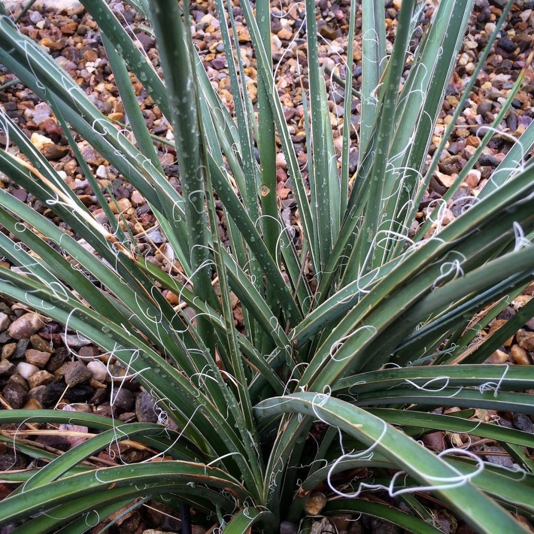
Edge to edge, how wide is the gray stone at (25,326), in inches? 0.9 in.
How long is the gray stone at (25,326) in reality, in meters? 0.036 m.
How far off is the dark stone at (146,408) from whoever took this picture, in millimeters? 616 mm.
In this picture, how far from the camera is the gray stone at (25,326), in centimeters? 66.1 cm.
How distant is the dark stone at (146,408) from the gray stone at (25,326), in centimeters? 15.8 cm.
